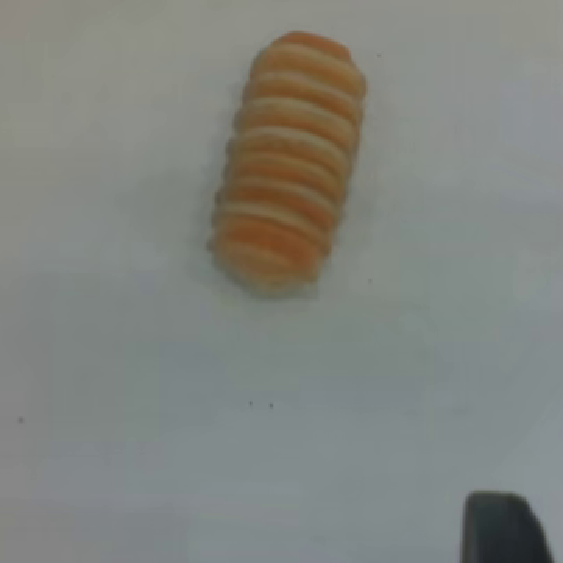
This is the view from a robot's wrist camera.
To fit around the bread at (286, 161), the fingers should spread 6.3 cm.
